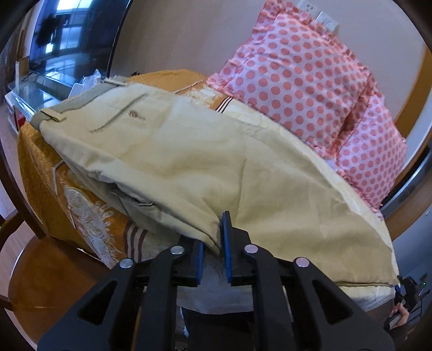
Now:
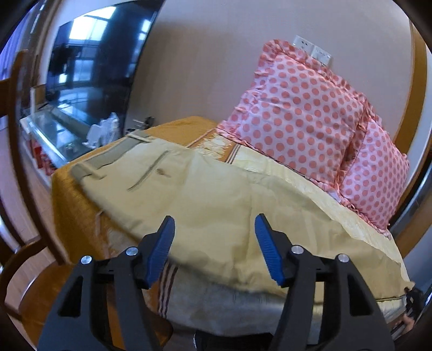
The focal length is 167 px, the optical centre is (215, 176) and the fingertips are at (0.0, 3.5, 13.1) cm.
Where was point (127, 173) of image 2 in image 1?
[93, 116]
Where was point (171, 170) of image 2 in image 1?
[147, 113]
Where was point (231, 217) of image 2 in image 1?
[219, 166]
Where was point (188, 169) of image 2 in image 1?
[168, 112]
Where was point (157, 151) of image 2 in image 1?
[134, 94]
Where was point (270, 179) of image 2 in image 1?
[266, 133]
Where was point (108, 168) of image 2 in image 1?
[73, 112]
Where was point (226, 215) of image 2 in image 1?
[212, 163]
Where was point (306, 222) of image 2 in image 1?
[307, 185]
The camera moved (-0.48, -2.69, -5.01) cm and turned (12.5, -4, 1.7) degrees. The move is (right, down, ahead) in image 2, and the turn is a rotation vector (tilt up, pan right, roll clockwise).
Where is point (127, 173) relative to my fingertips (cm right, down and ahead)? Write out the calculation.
In image 1: (93, 116)
Lens distortion: too large to triangulate
Estimated depth: about 21.6 cm
Right of the camera: about -12.8 cm
Down from the camera: about -0.5 cm
Offset = (right, down, depth) - fingertips = (-12.8, -0.5, 21.6) - (0.0, 3.5, 13.1) = (-12.8, -4.0, 8.5) cm
Would closing now pinch that exact spot? no
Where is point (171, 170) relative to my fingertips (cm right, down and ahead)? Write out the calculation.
In image 1: (147, 113)
Lens distortion: too large to triangulate
Estimated depth: about 26.3 cm
Right of the camera: about -7.1 cm
Down from the camera: about -1.0 cm
Offset = (right, down, depth) - fingertips = (-7.1, -1.0, 26.3) - (0.0, 3.5, 13.1) = (-7.1, -4.5, 13.2) cm
Would closing now pinch that exact spot? no
